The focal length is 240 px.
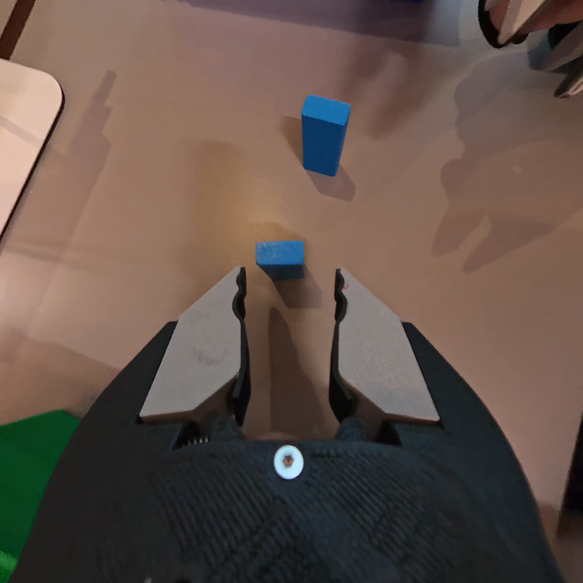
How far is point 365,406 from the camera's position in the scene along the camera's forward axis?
0.07m

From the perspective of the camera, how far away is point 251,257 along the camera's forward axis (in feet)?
0.70

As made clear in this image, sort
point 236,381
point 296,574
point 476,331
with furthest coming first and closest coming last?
point 476,331 → point 236,381 → point 296,574

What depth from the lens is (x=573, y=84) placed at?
88mm

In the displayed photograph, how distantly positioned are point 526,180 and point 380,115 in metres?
0.13

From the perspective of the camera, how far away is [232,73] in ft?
0.76

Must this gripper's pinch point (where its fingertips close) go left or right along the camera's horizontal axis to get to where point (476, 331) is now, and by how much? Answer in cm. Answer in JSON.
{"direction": "right", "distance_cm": 14.9}

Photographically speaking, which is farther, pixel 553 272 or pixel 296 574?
pixel 553 272

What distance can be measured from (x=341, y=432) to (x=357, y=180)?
20.8cm

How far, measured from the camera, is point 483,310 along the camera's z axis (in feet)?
0.65

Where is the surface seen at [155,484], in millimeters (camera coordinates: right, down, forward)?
(-26, 37, 47)

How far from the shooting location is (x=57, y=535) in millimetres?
43

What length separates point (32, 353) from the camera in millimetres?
215

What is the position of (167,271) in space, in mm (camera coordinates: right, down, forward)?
(-110, -17, 215)

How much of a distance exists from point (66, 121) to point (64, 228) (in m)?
0.11

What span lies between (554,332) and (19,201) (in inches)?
18.79

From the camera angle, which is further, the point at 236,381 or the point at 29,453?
the point at 29,453

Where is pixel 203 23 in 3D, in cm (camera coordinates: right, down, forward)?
(-8.5, -26.0, 23.7)

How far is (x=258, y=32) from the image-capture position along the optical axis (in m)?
0.23

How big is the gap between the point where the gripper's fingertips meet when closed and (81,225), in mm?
210

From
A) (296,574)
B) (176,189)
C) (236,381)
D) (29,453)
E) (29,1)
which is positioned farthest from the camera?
(29,1)

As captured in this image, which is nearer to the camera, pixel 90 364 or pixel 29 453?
pixel 29 453

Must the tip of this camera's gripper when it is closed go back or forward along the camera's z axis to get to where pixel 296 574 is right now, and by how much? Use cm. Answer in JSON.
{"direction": "back", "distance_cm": 11.5}

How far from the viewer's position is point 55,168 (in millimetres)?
231

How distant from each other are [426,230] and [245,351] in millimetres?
194

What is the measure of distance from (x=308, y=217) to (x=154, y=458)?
194 mm

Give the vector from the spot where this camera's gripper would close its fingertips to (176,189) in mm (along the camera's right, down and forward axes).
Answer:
(-104, -78, 70)
